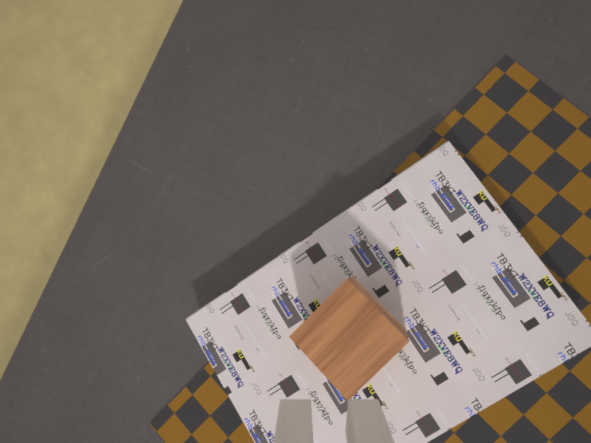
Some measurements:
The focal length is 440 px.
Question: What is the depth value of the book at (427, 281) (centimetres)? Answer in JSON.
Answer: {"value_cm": 29.6}

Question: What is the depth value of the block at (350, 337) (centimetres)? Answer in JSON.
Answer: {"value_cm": 25.4}

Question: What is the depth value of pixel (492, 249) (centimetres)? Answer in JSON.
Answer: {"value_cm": 28.9}

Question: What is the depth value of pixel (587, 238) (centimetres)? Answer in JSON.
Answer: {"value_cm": 30.2}

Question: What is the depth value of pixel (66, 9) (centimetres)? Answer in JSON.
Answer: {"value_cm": 122.7}

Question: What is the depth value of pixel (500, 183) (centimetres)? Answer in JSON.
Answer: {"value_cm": 31.7}

